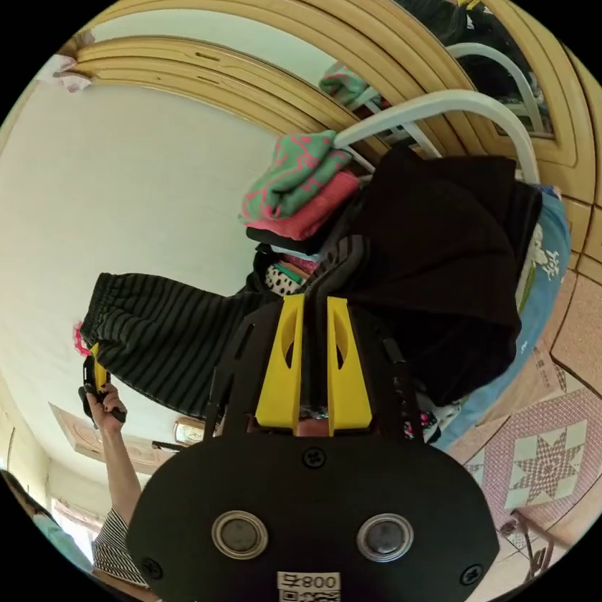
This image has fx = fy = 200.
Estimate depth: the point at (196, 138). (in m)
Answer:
Measured from the camera, the point at (196, 138) is 0.60m away.
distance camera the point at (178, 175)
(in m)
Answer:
In camera coordinates, the point at (178, 175) has a depth of 0.64m.
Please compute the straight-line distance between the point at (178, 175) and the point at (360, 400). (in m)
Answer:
The point at (360, 400) lies at a distance from the point at (178, 175) of about 0.95m.
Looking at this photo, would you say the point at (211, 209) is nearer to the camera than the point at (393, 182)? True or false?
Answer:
False.
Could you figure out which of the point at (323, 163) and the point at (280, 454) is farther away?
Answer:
Checking the point at (323, 163) against the point at (280, 454), the farther from the camera turns out to be the point at (323, 163).
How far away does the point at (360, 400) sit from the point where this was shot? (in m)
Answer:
Along the camera's viewing axis, the point at (360, 400) is 0.06m out.
